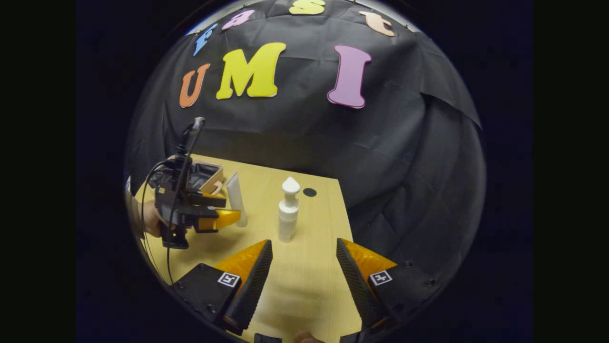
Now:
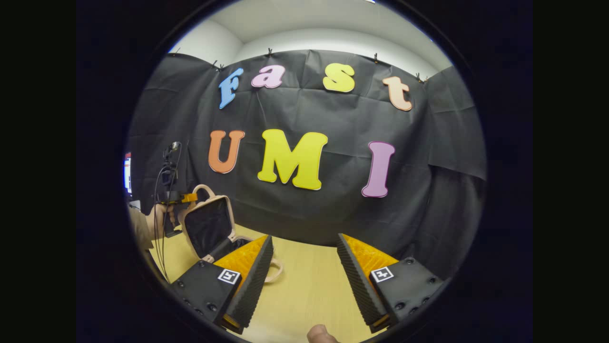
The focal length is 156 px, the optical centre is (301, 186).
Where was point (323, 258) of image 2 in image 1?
[282, 181]
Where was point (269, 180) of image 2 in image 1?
[225, 96]
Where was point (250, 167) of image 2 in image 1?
[211, 91]
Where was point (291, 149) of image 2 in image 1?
[247, 62]
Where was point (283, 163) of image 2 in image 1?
[239, 76]
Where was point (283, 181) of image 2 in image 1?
[238, 93]
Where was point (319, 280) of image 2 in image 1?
[268, 205]
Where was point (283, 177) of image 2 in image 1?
[238, 89]
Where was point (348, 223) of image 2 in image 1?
[314, 139]
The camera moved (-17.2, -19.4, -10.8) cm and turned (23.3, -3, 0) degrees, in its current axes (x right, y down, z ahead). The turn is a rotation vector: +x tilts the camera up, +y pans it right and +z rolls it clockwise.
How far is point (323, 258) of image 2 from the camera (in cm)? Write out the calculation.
Match in image 1: (282, 181)
Lens distortion: too large to triangulate
Estimated depth ≈ 77.6 cm
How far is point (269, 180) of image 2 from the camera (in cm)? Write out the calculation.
Match in image 1: (225, 96)
Lens distortion: too large to triangulate
Estimated depth ≈ 89.2 cm
